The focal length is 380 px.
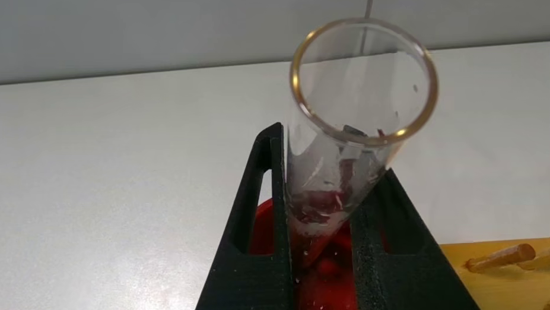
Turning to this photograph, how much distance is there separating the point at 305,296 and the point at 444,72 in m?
0.203

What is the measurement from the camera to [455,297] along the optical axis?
0.234 feet

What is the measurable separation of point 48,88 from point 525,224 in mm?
387

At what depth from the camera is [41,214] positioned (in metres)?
0.290

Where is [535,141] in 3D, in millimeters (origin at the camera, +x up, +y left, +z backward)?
(10, -188, -271)

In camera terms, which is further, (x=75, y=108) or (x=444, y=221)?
(x=75, y=108)

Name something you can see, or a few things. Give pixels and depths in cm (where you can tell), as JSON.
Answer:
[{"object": "dark red cup", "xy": [325, 294], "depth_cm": 23.3}, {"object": "upright clear test tube", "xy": [318, 176]}]

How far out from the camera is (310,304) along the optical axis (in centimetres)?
23.2

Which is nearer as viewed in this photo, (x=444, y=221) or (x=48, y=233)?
(x=444, y=221)

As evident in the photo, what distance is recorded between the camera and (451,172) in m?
0.267

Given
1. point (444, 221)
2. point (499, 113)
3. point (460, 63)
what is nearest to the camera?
point (444, 221)

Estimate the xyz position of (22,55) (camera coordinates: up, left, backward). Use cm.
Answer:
(8.1, 20.5, -31.1)

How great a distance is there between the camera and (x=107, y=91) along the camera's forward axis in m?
0.329

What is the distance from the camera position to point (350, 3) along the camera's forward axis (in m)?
0.267

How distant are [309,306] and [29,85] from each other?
0.303m

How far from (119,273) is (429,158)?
0.763ft

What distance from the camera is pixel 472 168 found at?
0.267m

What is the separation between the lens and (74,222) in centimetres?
28.4
